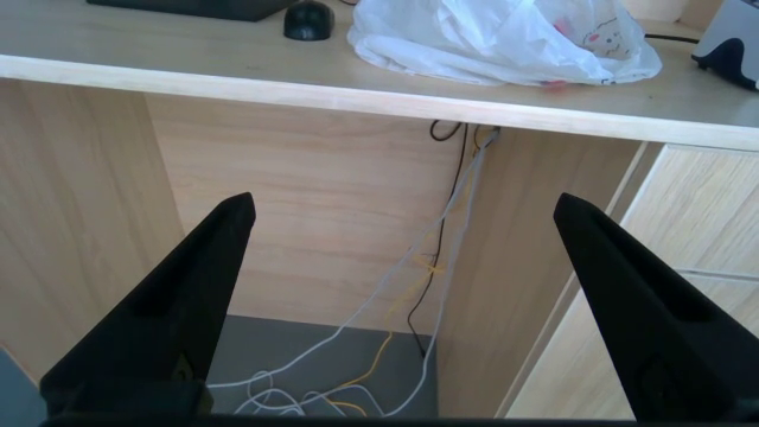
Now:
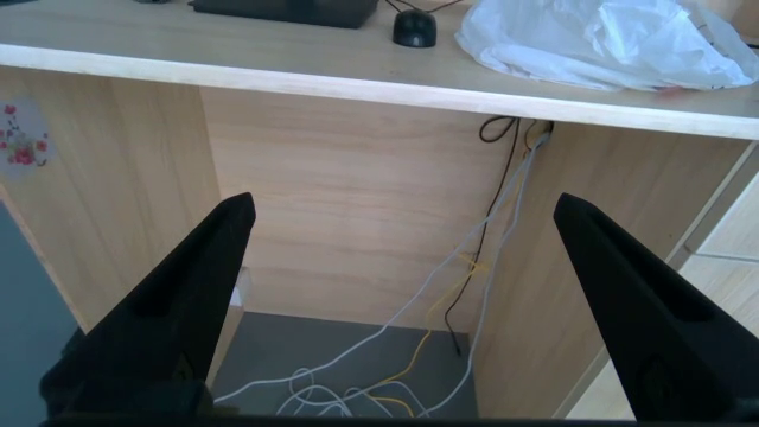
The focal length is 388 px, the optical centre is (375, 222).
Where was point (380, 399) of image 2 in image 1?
[338, 403]
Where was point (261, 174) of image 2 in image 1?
[213, 174]
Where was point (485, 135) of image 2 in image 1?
[436, 133]
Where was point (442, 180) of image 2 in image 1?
[395, 180]
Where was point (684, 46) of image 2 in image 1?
[534, 35]
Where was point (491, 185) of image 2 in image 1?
[445, 185]
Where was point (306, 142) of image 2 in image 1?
[254, 141]
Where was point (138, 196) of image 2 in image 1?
[65, 196]
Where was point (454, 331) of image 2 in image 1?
[418, 334]
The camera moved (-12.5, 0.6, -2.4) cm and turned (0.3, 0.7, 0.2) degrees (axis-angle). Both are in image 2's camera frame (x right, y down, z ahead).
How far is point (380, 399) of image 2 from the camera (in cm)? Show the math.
Match in image 1: (338, 403)
Lens distortion: small
Without the rotation = (338, 403) rotated by (-0.3, -0.7, -0.2) degrees = (334, 406)
Shift in x = 334 - 380 = -46 px
Pixels from centre = 334 - 375 = -41 px
Depth = (focal length × move right - pixels from centre × move ahead) / shift = (388 × (-12.5) - (-41) × (-2.4)) / (-46) = (-4850 - 98.4) / (-46) = -4948.4 / (-46) = 107.6 cm
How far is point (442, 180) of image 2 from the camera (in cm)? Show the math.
Match in image 1: (395, 180)
Lens distortion: small
Without the rotation = (395, 180) rotated by (-0.3, -0.7, -0.2) degrees = (390, 182)
Shift in x = 390 - 442 = -52 px
Pixels from centre = 390 - 375 = 15 px
Depth = (focal length × move right - pixels from centre × move ahead) / shift = (388 × (-12.5) - 15 × (-2.4)) / (-52) = (-4850 - (-36)) / (-52) = -4814 / (-52) = 92.6 cm
